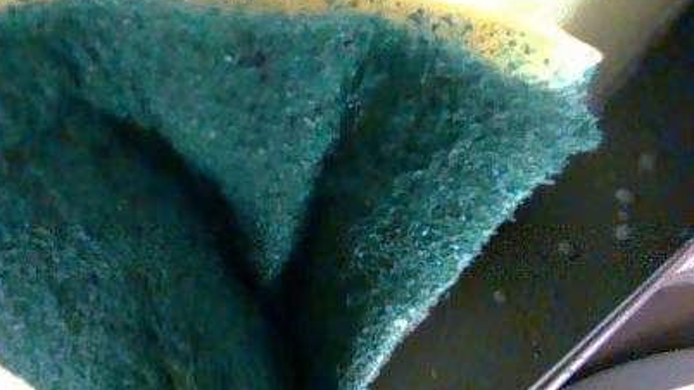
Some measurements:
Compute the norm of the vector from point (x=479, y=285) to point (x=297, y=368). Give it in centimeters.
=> 9.1 centimeters
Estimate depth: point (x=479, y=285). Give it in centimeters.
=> 15.2 centimeters
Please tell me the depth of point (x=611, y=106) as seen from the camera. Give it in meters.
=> 0.137 meters
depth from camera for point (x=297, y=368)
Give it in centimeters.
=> 7.1 centimeters
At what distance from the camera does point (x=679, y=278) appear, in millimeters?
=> 203 millimeters
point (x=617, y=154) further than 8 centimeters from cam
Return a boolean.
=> true
